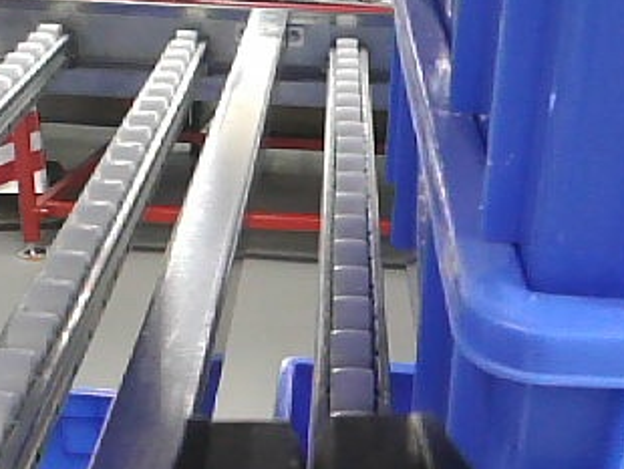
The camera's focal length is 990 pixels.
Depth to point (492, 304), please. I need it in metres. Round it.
0.24

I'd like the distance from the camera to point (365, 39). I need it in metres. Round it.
1.13

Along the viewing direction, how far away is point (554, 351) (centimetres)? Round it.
23

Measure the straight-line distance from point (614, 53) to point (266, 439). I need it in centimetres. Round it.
15

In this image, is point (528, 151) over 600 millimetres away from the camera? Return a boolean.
false

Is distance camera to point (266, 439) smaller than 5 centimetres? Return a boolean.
false

